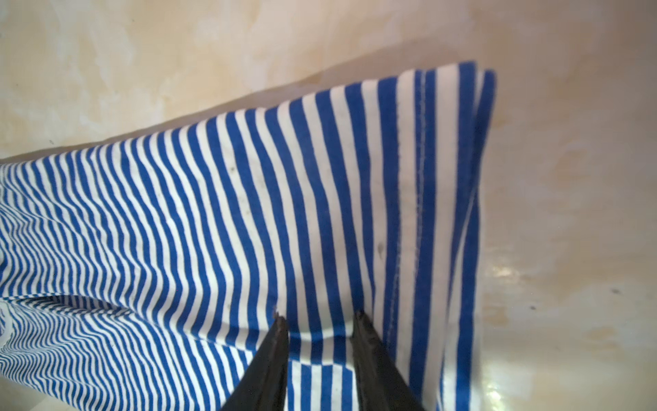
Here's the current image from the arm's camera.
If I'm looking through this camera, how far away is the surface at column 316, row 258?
around 94 millimeters

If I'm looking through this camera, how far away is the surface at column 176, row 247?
around 118 millimeters

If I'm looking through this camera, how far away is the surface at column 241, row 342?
around 114 millimeters

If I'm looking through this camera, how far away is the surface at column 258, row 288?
around 108 millimeters

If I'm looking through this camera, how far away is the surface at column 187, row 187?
around 106 millimeters

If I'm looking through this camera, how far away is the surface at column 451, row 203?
around 73 millimeters

